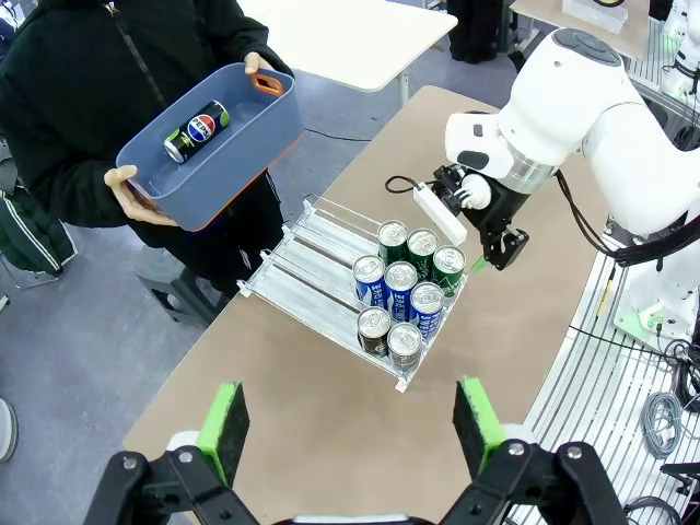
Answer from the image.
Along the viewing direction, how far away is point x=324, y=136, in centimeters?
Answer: around 229.7 centimeters
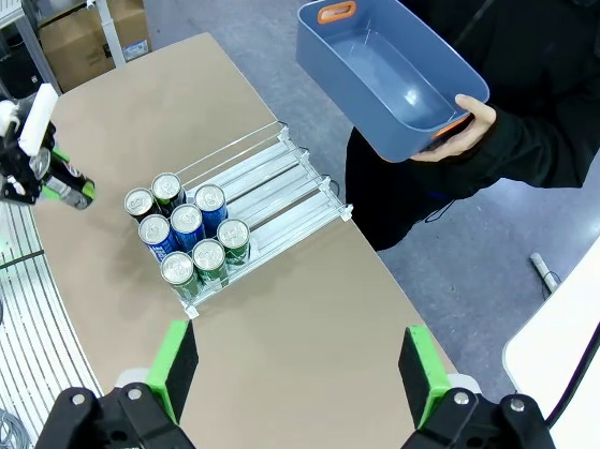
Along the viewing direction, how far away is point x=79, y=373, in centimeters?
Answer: around 71.8 centimeters
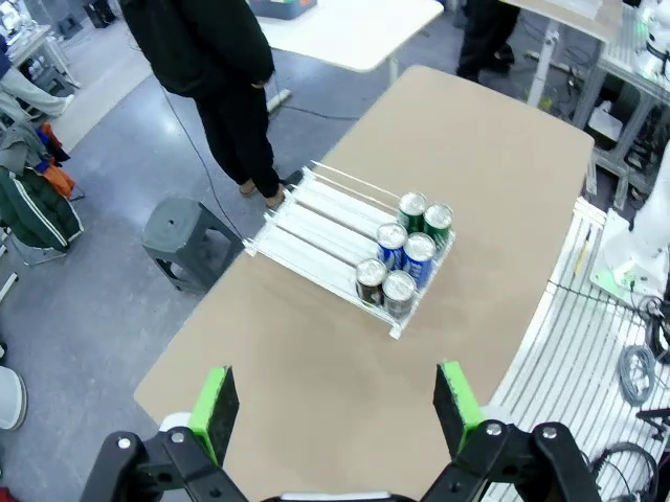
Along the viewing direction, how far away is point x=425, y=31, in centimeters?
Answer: around 260.4 centimeters
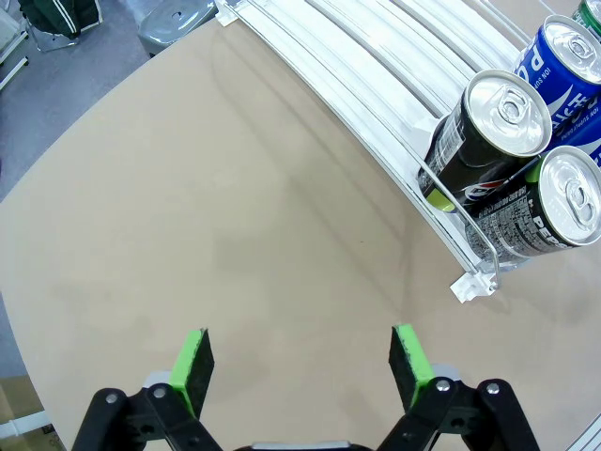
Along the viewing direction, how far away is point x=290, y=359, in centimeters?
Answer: around 25.1 centimeters
